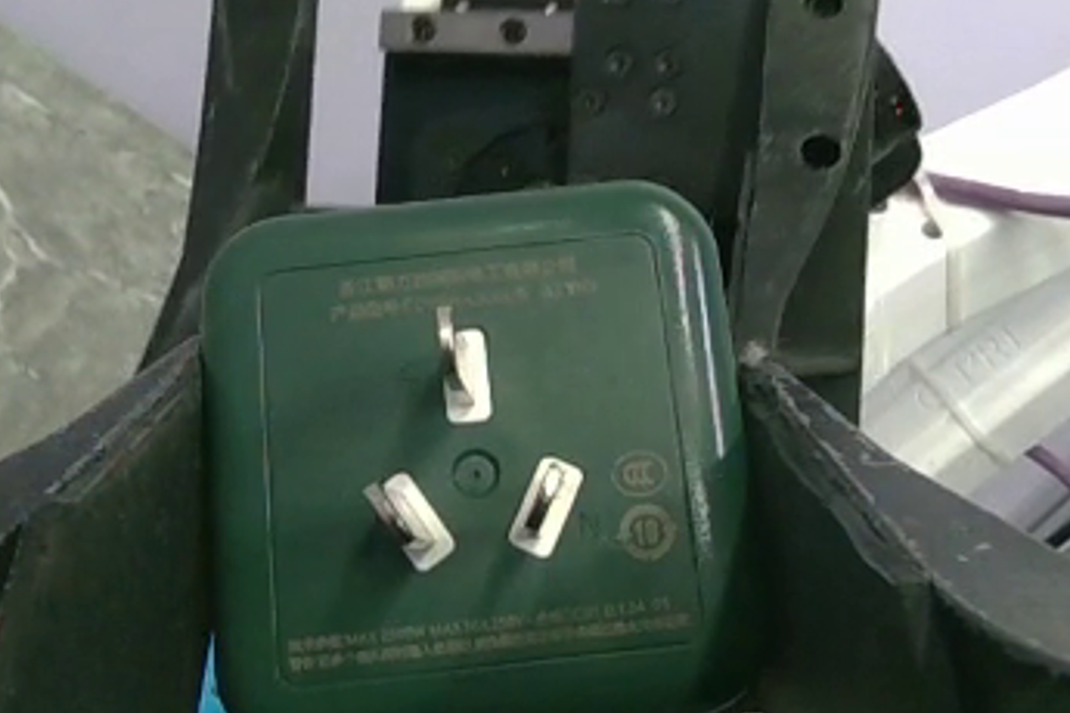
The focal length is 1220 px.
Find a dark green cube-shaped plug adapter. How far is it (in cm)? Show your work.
Pixel: (476, 420)
Endpoints: (214, 494), (742, 442)
Apparent size = sqrt((742 - 214)^2 + (494 - 442)^2) = 531 px
Physical size ≈ 5.4 cm
Distance from the camera = focal length * physical size / apparent size = 1220 * 5.4 / 531 = 12.4 cm
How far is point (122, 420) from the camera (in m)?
0.116
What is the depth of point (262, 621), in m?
0.120
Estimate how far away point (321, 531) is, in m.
0.122
